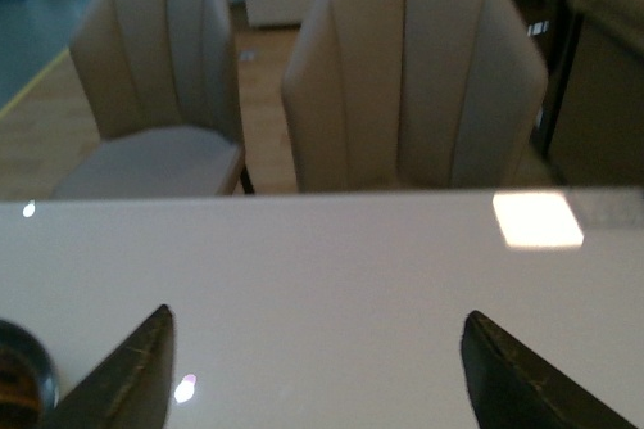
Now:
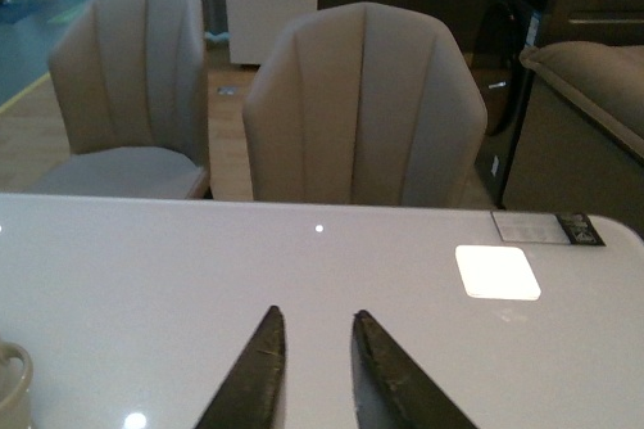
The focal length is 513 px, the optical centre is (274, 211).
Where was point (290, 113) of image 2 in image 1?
[331, 88]
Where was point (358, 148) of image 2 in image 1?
[403, 118]
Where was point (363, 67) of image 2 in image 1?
[406, 31]
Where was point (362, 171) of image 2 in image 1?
[408, 142]
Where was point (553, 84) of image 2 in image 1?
[606, 26]
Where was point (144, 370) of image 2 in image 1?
[219, 394]
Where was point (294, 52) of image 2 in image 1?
[331, 21]
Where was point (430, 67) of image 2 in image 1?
[480, 26]
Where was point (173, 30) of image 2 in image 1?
[196, 4]
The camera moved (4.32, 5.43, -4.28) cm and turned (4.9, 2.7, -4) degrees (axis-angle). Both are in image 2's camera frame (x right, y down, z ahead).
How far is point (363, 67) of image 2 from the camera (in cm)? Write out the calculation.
Match in image 1: (406, 31)
Lens distortion: small
Corrected for the turn = (406, 31) rotated by (-4.9, -2.7, 4) degrees = (388, 89)
Disparity in x = 388 − 363 = 25 px
Pixels from centre = 388 − 274 = 114 px
Depth = (focal length × move right − pixels from centre × move ahead) ÷ disparity = (513 × 4.32 − 114 × (-4.28)) ÷ 25 = (2216.16 − (-487.92)) ÷ 25 = 2704.08 ÷ 25 = 108.2 cm
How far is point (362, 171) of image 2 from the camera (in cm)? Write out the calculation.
Match in image 1: (408, 142)
Lens distortion: small
Corrected for the turn = (408, 142) rotated by (-4.9, -2.7, 4) degrees = (385, 195)
Disparity in y = 195 − 171 = 24 px
Pixels from centre = 195 − 211 = -16 px
Depth = (focal length × move down − pixels from centre × move ahead) ÷ disparity = (513 × 5.43 − (-16) × (-4.28)) ÷ 24 = (2785.59 − 68.48) ÷ 24 = 2717.11 ÷ 24 = 113.2 cm
